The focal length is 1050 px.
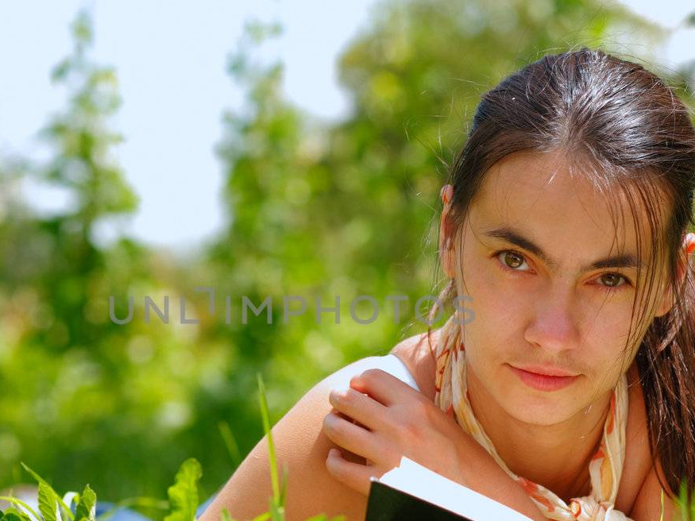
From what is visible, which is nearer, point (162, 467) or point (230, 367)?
point (162, 467)

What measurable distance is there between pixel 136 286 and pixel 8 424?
2.81 feet

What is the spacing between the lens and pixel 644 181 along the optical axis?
170 centimetres

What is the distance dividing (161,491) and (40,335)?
1.92 m

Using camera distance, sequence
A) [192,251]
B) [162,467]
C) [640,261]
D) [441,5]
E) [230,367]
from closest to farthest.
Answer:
[640,261]
[162,467]
[230,367]
[192,251]
[441,5]

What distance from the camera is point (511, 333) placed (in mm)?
1628

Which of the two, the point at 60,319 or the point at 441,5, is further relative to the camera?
the point at 441,5

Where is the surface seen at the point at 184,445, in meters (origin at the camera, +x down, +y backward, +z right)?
(0.68, -3.82, -0.60)

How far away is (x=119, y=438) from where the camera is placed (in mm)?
3854

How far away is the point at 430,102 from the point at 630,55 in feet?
8.06

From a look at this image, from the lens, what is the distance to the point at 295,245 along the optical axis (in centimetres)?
465

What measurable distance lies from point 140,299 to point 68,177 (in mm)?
616

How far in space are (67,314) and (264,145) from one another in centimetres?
113

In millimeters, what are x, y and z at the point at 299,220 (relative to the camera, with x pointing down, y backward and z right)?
(-193, -5098, -232)

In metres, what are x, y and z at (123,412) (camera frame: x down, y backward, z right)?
(0.63, -4.28, -0.92)

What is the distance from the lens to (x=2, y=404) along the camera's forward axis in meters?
4.35

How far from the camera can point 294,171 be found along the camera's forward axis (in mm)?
4793

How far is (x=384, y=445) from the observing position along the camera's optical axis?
1.59 m

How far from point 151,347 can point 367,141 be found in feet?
4.52

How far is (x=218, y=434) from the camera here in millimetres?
3848

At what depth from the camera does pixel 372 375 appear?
1.74 meters

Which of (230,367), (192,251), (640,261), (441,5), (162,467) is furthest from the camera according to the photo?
(441,5)

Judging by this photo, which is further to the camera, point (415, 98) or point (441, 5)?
point (441, 5)
